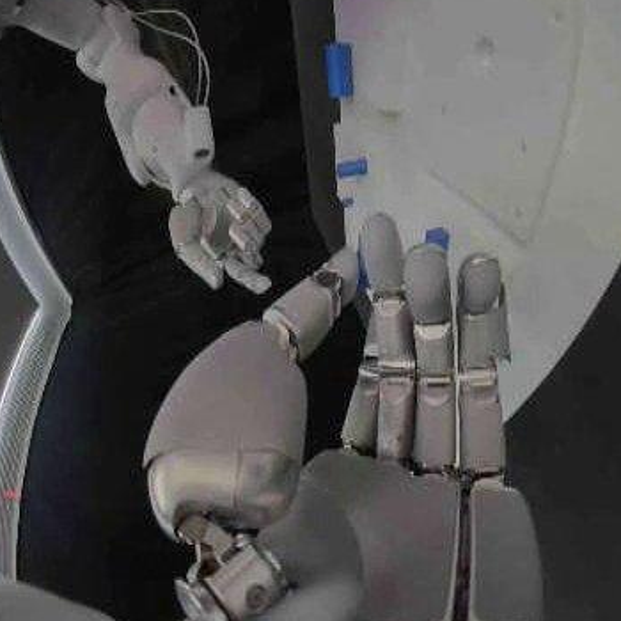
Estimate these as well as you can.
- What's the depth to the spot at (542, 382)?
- Maybe 0.103 meters.
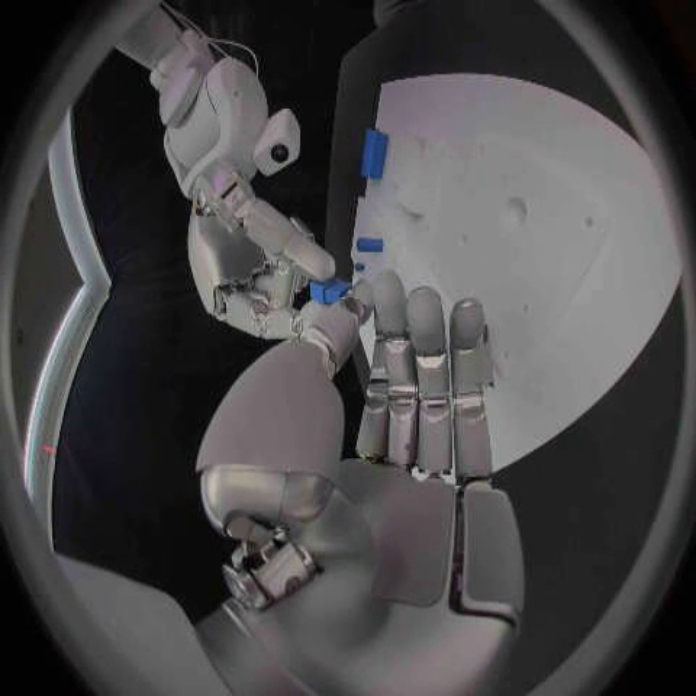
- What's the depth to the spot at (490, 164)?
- Maybe 0.090 meters.
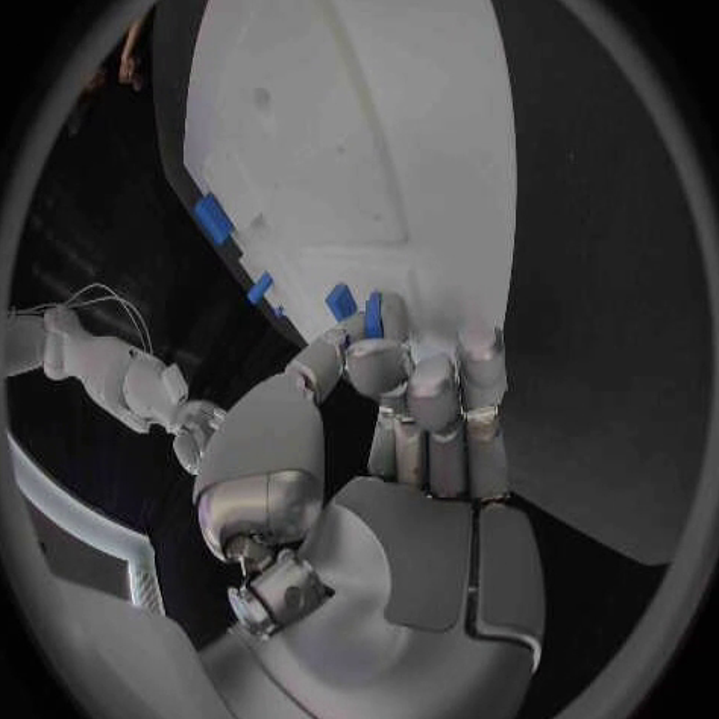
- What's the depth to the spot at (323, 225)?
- Maybe 0.117 meters.
